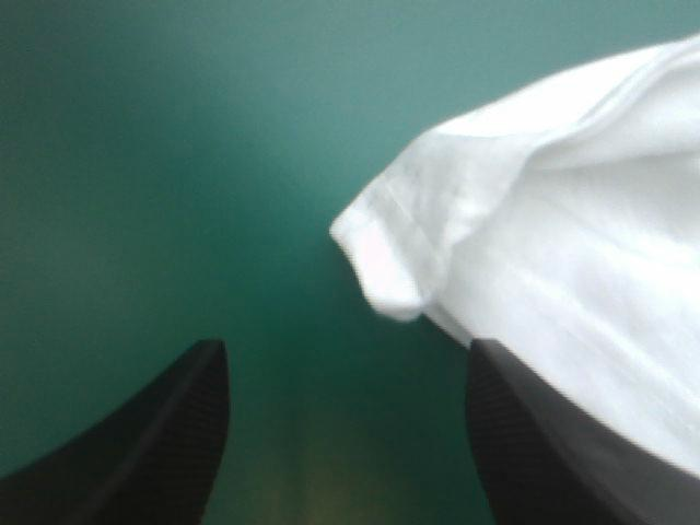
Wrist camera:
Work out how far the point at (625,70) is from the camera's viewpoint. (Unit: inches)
About 5.5 inches from the camera.
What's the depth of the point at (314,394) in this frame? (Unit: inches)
Approximately 6.1 inches.
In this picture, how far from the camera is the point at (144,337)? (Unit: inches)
That's 6.4 inches.
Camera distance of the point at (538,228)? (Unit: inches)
Depth: 5.6 inches.
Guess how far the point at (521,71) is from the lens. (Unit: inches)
5.7 inches from the camera.
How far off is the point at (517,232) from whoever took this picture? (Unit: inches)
It's roughly 5.7 inches from the lens.
